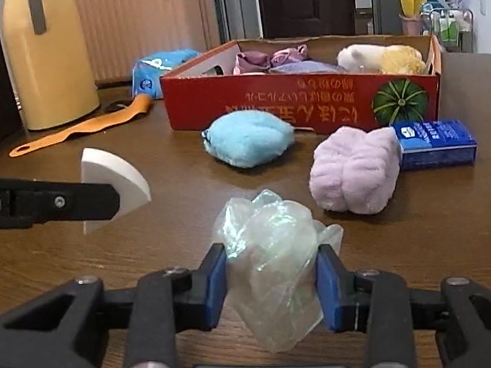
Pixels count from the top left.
Which way should a virtual pan shift the view, left or right, so that the pink-purple cloth at 354,173 drifts toward the edge?
Left.

If arms enter from the left and right edges of the photo and the nearer arm always does the grasp, should the left arm take the blue tissue pack at 434,144?
No.

Taking x as the pixel column, increasing rightward, which object would argmax over x return: the light blue soft pouch at 244,139 or the blue tissue pack at 434,144?
The blue tissue pack.

